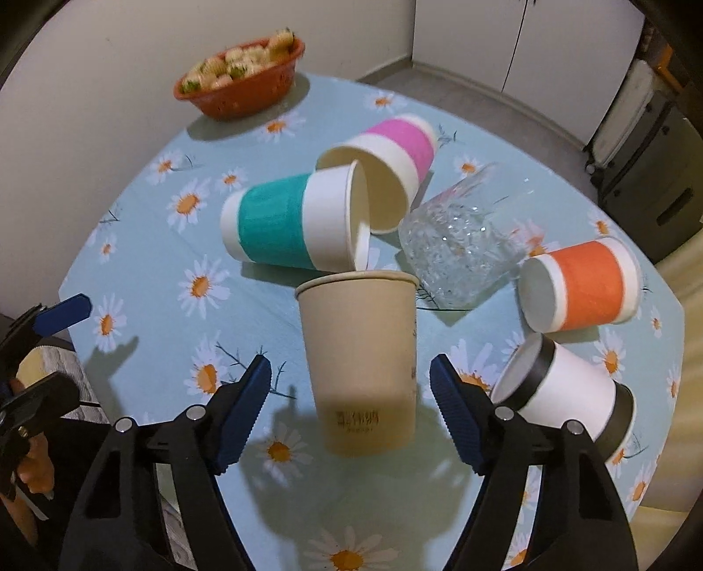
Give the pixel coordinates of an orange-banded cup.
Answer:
(580,286)

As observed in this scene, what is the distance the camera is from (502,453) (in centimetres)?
5.2

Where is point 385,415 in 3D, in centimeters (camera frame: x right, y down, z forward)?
(1.7, 5.7, 11.4)

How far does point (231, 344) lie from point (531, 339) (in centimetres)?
20.8

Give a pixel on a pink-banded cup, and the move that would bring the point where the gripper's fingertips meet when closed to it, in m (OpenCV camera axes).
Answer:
(387,163), offset (0.022, -0.112, 0.015)

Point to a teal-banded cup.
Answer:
(295,220)

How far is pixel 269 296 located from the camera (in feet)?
0.636

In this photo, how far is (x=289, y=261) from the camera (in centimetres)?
16.4

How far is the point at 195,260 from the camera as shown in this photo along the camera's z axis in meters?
0.210

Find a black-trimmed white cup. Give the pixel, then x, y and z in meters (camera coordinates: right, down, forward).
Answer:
(567,391), at (0.119, 0.054, 0.102)

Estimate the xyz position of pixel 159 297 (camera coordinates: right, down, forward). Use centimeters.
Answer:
(-16.9, 0.5, 20.0)

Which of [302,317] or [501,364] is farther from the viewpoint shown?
[501,364]

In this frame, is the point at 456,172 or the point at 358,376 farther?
the point at 456,172

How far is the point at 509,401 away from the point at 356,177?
15.3 centimetres

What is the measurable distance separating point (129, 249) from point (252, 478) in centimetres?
25.9

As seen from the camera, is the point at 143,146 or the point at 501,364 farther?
the point at 143,146

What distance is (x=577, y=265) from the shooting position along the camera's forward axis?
130mm

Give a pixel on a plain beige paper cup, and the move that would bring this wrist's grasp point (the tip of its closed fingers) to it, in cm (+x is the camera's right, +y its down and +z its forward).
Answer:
(360, 360), offset (0.5, -0.6, -1.3)

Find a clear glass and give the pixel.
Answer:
(462, 246)

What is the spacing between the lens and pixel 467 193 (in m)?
0.144

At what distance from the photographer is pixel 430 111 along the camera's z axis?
264 millimetres

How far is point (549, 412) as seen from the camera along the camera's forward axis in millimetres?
106
